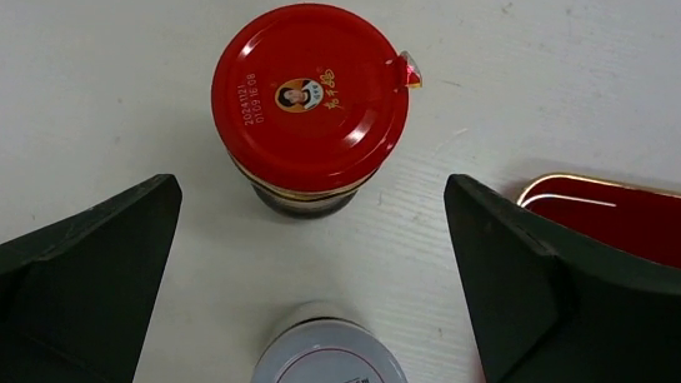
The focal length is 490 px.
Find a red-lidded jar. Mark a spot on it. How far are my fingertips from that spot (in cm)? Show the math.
Where the fingertips would meet: at (310, 186), depth: about 14.9 cm
Red-lidded jar: at (311, 86), depth: about 15.6 cm
Forward = object depth - fingertip depth = 15.6 - 14.9 = 0.7 cm
Right of the fingertips: about 0.0 cm
Down from the fingertips: about -3.1 cm
Distance = sqrt(forward^2 + right^2 + down^2) = sqrt(0.7^2 + 0.0^2 + (-3.1)^2) = 3.2 cm
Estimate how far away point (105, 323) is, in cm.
10.2
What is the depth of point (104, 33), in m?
0.306
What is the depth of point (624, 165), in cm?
30.1
